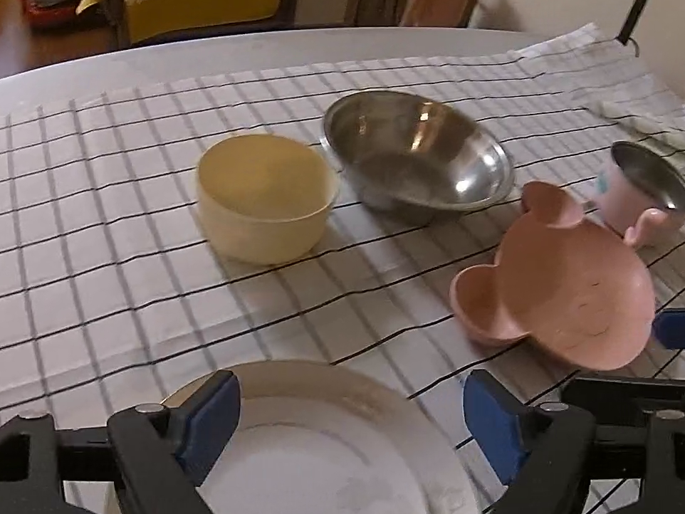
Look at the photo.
**Which of the two, the white plate at (330, 455) or the cream bowl at (262, 194), is further from the camera?**
cream bowl

**Q: distance between the pink mouse-eared bowl at (558, 287) and the cream bowl at (262, 194)? [centimeters]**
28.5

**Determine whether the cream bowl at (262, 194) is narrower than 20cm.**
yep

